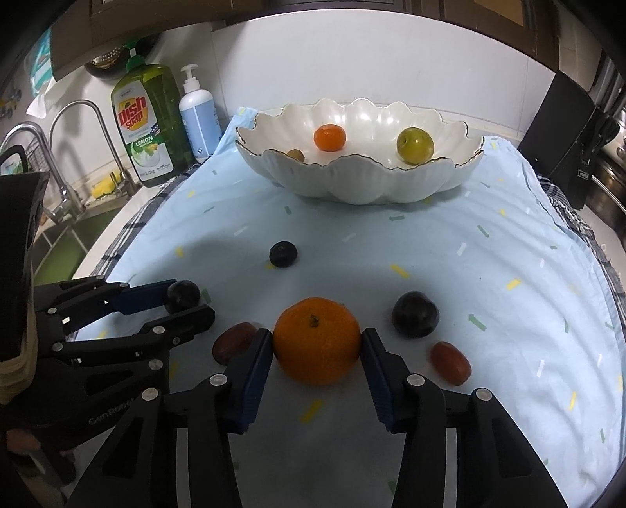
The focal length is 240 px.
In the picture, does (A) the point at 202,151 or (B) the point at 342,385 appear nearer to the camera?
(B) the point at 342,385

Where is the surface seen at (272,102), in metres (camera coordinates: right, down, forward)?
(-0.077, -0.291, 0.345)

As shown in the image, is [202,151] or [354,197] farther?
[202,151]

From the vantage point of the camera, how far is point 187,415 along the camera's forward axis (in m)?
0.060

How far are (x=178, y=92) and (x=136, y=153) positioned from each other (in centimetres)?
12.9

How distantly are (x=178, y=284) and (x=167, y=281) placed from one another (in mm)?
15

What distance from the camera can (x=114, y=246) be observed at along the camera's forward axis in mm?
228

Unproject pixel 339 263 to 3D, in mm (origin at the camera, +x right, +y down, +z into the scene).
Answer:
(17, -4, 177)

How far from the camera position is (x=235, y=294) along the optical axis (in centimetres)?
16.6

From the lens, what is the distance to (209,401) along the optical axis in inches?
2.48

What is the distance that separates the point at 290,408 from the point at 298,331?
46 mm

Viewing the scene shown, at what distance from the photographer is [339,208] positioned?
8.67 inches

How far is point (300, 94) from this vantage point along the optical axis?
13.13 inches

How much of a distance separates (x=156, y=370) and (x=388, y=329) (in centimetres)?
12.7

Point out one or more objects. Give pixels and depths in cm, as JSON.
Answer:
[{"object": "mandarin", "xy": [316, 339], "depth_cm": 10.5}]

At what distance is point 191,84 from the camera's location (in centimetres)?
26.2

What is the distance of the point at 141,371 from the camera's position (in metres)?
0.075

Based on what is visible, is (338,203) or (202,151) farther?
(202,151)
